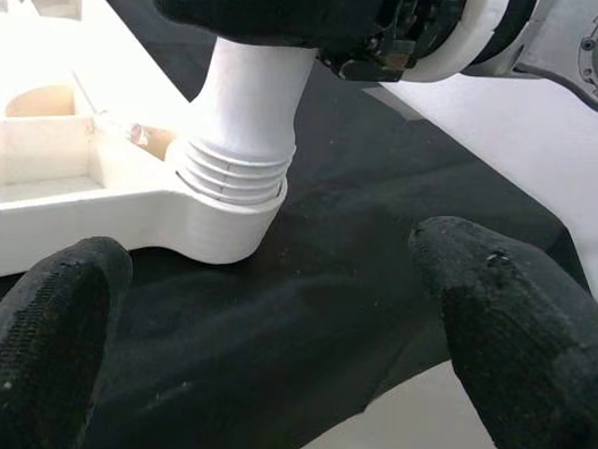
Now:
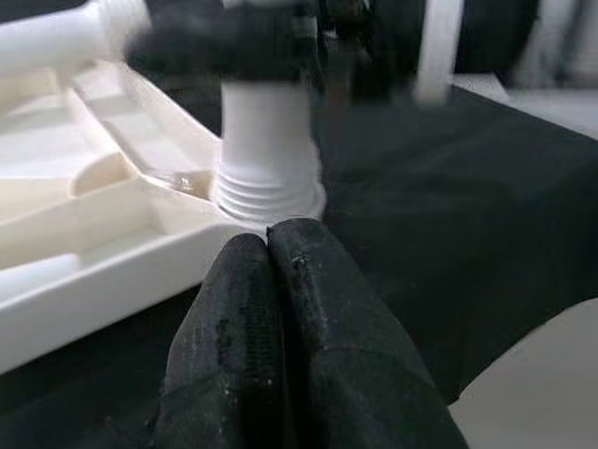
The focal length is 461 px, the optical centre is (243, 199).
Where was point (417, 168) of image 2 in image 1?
[387, 191]
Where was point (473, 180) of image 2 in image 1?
[437, 217]
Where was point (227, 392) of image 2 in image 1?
on the gripper
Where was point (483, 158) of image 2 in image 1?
[448, 198]
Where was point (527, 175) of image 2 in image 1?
[483, 225]
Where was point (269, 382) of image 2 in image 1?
on the gripper
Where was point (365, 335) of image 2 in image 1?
on the gripper
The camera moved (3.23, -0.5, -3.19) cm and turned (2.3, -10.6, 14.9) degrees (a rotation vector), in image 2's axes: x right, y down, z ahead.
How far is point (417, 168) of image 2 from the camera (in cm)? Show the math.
Same point in image 1: (387, 191)
Lens distortion: small
Corrected for the turn = (387, 191) rotated by (-2.3, 10.6, -14.9) degrees = (481, 158)
Parallax in x = 481 - 417 = 64 px
Pixels from centre = 481 - 243 = 238 px
Depth = (focal length * move right - pixels from centre * move ahead) / parallax = (461 * 3.23 - 238 * (-3.19)) / 64 = (1489.03 - (-759.22)) / 64 = 2248.25 / 64 = 35.1 cm
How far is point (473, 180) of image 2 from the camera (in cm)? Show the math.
Same point in image 1: (437, 217)
Lens distortion: small
Corrected for the turn = (437, 217) rotated by (-2.3, 10.6, -14.9) degrees = (547, 171)
Parallax in x = 547 - 473 = 74 px
Pixels from centre = 547 - 243 = 304 px
Depth = (focal length * move right - pixels from centre * move ahead) / parallax = (461 * 3.23 - 304 * (-3.19)) / 74 = (1489.03 - (-969.76)) / 74 = 2458.79 / 74 = 33.2 cm
